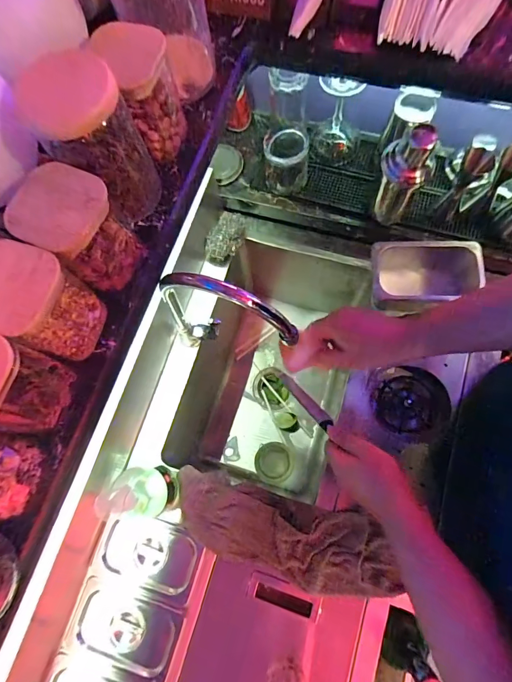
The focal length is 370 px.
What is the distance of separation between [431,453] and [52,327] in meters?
0.594

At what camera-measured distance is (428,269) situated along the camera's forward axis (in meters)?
0.676

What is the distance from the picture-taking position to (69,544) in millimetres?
612

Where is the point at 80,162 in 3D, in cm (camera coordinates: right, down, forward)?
(-16.7, -16.9, 35.6)

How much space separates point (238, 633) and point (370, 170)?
2.690 feet

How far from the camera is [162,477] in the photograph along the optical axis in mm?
587

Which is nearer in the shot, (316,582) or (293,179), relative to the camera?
(316,582)

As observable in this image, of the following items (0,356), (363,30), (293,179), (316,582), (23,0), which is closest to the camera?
(0,356)

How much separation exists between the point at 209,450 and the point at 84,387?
0.748 m

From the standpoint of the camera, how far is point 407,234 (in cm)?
68.1

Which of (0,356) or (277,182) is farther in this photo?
(277,182)

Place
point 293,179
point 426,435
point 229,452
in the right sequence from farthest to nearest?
point 229,452, point 293,179, point 426,435

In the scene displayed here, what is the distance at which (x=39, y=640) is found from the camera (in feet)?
1.994

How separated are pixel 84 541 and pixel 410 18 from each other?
34.79 inches

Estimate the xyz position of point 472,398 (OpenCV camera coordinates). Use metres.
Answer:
(0.366, 0.098, 0.630)

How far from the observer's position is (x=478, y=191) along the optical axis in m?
0.655

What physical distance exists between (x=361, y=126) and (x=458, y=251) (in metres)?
0.310

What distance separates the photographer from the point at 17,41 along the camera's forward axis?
371 mm

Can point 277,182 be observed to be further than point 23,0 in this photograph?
Yes

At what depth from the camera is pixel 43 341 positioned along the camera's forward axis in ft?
1.265

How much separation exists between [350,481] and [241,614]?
0.952 ft

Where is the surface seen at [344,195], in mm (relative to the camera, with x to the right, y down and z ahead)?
(165, -273, 704)

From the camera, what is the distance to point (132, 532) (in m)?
0.623
